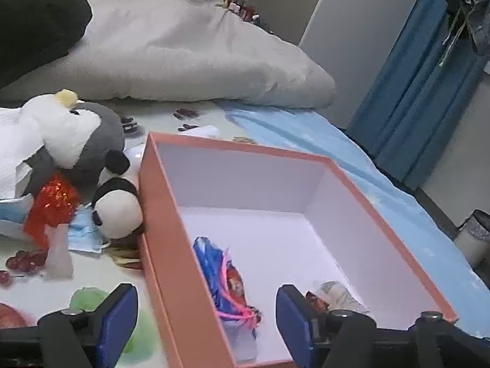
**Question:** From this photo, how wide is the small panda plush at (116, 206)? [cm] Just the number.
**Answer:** 5.6

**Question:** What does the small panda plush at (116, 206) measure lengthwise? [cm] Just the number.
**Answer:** 11.2

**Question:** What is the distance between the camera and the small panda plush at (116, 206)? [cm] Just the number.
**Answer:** 48.0

